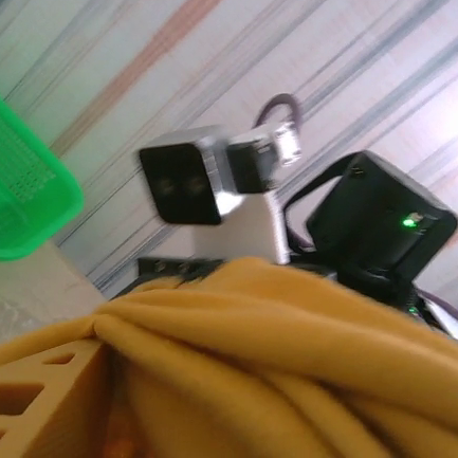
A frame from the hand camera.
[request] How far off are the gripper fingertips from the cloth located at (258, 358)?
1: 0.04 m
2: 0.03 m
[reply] 2
